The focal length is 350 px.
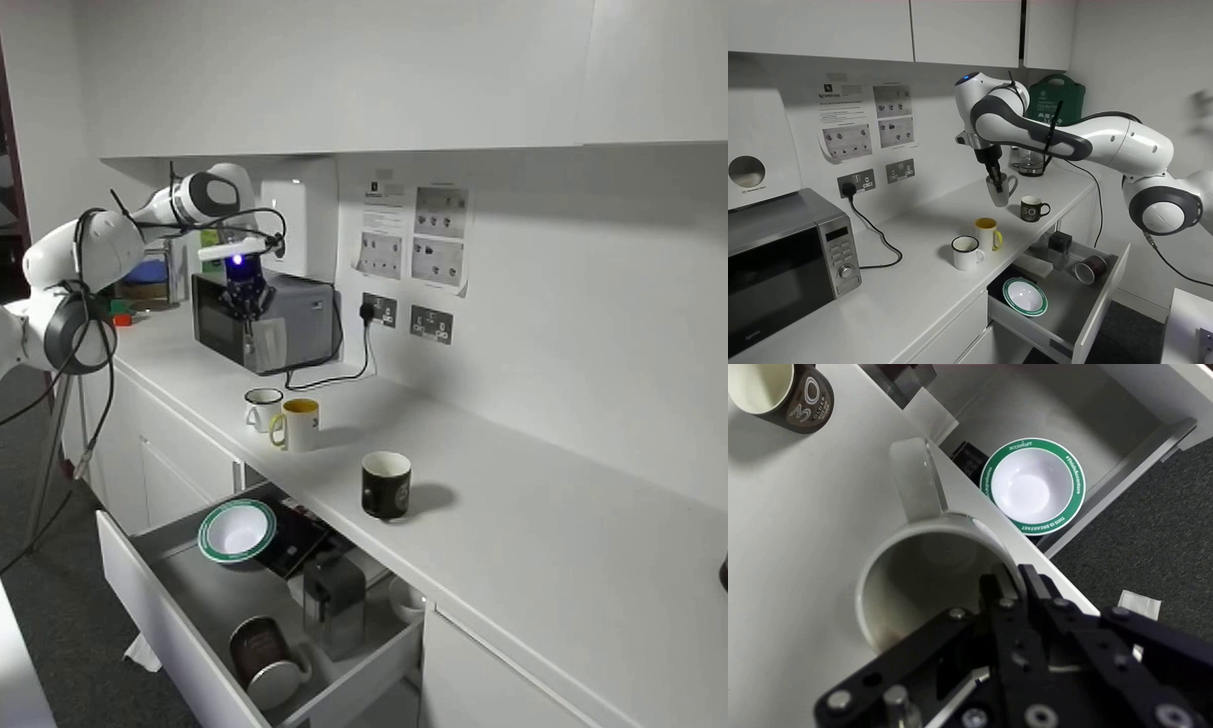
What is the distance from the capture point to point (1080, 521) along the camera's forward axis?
1.786 feet

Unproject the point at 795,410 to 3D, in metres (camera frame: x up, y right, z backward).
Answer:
(0.158, -0.205, -0.392)

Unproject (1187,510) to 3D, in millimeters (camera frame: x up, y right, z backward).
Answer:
(124, 748, -1257)

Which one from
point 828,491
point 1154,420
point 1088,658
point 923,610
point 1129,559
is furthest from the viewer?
point 1129,559

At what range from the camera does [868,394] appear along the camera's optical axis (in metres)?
0.445

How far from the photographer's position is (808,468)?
1.510 ft

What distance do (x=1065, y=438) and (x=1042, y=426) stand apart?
0.045 meters

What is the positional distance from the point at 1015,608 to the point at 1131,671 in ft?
0.139

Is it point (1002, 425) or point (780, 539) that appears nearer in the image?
point (780, 539)

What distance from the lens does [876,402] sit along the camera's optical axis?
1.457 feet

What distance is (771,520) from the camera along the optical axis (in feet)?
1.545

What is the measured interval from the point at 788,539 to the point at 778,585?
0.224ft

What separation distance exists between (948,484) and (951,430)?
0.217 metres

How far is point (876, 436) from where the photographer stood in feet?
1.462

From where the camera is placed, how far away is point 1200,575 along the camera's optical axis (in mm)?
1263

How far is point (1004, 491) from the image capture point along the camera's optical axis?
0.598m

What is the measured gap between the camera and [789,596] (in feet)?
1.548

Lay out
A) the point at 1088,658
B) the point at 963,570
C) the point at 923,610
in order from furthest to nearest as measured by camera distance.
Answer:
the point at 963,570 → the point at 923,610 → the point at 1088,658

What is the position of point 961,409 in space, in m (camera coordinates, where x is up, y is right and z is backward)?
(0.246, -0.017, -0.625)

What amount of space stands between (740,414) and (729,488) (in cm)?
10.7

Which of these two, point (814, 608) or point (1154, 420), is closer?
point (814, 608)

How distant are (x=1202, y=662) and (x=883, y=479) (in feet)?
1.338

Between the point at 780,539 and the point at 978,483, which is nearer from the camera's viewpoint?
the point at 780,539
